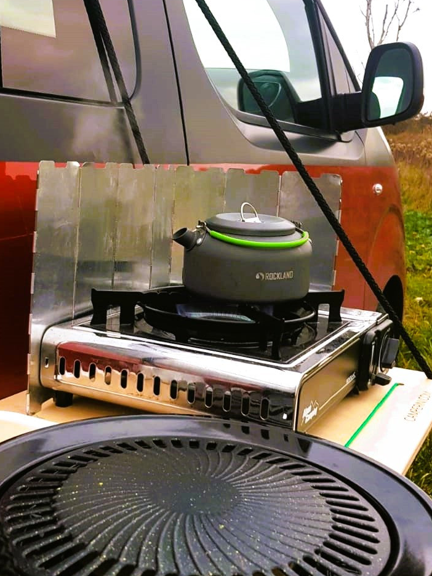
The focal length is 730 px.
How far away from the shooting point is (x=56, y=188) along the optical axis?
106cm

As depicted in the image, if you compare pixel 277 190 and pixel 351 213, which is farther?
pixel 351 213

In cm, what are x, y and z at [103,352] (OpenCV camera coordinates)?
(-16, 9, 105)

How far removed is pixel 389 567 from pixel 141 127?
1.06m

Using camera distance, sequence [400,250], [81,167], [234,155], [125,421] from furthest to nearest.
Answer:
[400,250] > [234,155] > [81,167] > [125,421]

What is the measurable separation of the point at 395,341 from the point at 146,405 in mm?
518

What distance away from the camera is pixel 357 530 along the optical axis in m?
0.66

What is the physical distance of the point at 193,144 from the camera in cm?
161

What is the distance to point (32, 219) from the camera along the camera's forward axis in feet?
3.78

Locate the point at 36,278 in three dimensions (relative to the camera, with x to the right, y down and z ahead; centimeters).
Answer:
(-26, -1, 105)

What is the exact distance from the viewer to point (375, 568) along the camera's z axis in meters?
0.60

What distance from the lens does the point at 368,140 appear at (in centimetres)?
269

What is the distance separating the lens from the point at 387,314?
1408 millimetres

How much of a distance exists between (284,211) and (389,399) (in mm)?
502

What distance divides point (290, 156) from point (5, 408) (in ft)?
2.13

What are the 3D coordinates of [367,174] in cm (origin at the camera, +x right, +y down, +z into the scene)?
(53, -40, 257)

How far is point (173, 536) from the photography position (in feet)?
2.02

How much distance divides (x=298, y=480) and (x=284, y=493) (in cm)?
4

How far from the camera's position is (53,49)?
4.12 feet

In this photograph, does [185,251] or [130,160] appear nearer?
[185,251]

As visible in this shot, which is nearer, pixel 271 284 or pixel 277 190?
pixel 271 284

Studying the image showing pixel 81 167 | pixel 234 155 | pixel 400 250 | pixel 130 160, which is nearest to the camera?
pixel 81 167

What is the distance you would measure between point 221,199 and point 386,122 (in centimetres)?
96
